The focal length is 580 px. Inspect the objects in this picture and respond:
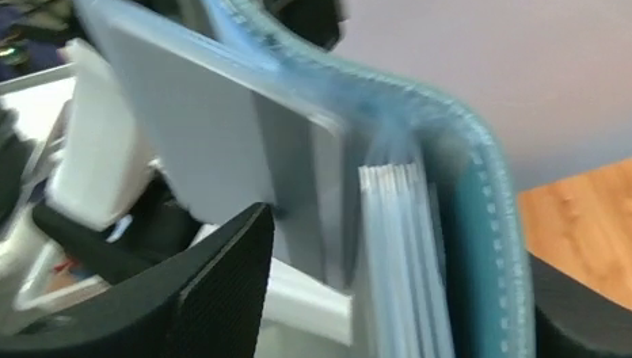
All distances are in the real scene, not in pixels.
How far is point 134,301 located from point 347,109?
0.046 meters

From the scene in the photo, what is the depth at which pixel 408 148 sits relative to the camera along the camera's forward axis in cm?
9.5

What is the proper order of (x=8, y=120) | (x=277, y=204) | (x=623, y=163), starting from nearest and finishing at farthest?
(x=277, y=204) < (x=8, y=120) < (x=623, y=163)

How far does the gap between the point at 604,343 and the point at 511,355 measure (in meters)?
0.013

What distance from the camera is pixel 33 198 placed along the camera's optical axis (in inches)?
20.07

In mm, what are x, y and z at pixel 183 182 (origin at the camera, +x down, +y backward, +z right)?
(1, -189, -40)

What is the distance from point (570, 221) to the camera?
65.7cm

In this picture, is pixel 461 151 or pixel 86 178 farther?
pixel 86 178

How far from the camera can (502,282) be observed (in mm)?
77

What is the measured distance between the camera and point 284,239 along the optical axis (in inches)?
6.50

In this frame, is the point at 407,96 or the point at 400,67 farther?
the point at 400,67

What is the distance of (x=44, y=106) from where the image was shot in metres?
0.563

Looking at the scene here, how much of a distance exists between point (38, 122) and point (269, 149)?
19.06 inches

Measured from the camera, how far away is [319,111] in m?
0.107

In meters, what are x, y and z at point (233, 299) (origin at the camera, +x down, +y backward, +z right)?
(0.022, -0.111, -0.015)

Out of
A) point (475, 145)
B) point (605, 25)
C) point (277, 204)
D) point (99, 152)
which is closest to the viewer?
point (475, 145)

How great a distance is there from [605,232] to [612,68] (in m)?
0.196

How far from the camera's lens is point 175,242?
0.491 meters

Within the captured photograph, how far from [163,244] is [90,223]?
2.21 inches

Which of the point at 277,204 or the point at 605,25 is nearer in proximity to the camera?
the point at 277,204

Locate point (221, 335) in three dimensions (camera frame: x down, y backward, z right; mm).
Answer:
(26, -102, -15)

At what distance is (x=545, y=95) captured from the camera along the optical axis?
0.681 m

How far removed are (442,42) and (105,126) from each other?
400 millimetres
